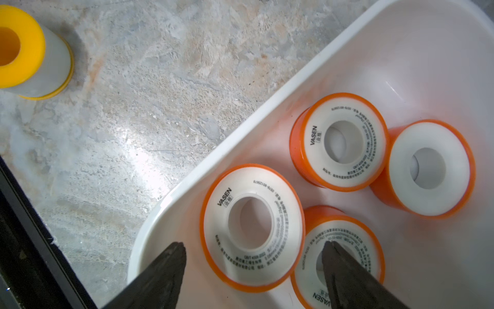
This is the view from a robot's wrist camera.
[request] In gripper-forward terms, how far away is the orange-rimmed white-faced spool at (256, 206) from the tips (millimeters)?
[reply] About 47 mm
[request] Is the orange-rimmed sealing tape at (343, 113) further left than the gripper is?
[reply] No
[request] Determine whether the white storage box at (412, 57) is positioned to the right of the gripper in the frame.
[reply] Yes
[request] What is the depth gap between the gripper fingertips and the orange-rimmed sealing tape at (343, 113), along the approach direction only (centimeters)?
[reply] About 6.6 cm
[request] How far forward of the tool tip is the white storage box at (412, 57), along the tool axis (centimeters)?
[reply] About 8.8 cm
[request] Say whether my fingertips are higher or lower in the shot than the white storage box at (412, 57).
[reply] Lower
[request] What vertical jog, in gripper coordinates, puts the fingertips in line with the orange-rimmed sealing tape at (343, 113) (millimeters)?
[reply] Up by 55 mm
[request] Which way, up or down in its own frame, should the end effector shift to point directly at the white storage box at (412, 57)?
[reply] Up
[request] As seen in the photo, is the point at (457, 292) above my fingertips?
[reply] No
